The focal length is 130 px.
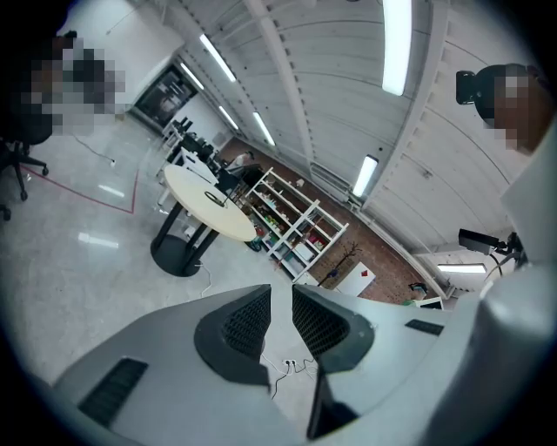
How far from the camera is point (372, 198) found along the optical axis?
8.386 feet

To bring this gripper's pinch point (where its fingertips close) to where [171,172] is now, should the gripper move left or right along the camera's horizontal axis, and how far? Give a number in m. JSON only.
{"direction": "left", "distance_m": 0.810}

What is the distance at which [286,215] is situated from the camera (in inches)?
158.43

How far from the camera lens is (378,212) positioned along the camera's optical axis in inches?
120.53

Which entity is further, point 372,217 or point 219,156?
point 219,156

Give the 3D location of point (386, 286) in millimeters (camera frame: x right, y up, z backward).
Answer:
(2941, -1755, -2816)

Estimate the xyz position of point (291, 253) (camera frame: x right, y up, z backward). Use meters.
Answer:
(0.321, -0.874, -3.677)

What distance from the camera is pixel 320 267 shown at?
3571 millimetres

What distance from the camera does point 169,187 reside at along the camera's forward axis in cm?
62.9

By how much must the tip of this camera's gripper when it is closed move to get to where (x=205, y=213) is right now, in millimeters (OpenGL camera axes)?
(-461, 106, -632)

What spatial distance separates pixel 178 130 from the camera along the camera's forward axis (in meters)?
2.974

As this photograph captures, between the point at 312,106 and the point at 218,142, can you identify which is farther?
the point at 218,142

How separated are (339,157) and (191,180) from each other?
288.3 centimetres

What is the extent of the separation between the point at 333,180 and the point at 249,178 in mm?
3109

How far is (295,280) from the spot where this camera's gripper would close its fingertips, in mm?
3289

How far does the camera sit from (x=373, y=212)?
3193 millimetres

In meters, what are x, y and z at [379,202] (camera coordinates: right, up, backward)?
(2.393, 0.478, -2.688)

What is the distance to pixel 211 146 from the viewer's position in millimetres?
5056

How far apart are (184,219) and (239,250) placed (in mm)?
1146

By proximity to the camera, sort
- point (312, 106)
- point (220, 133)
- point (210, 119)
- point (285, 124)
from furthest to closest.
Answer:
point (220, 133) > point (210, 119) > point (285, 124) > point (312, 106)

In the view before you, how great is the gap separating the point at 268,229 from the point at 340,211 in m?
2.280

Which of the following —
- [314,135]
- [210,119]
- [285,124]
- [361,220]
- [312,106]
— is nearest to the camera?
[312,106]

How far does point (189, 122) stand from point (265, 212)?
12.350ft

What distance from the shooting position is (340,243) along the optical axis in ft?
11.692

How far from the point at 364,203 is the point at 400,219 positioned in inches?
38.26

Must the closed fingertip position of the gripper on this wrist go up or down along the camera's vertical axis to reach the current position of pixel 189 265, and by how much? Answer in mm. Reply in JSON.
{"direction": "down", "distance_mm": 340}
